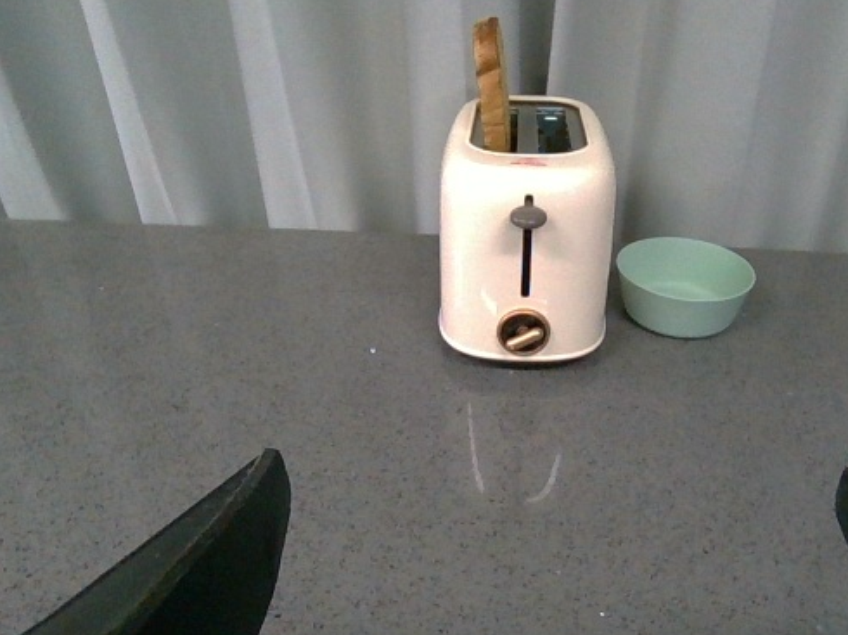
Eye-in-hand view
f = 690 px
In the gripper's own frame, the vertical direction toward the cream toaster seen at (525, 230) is down.
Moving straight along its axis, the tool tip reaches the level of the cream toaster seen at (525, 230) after 364 millimetres.
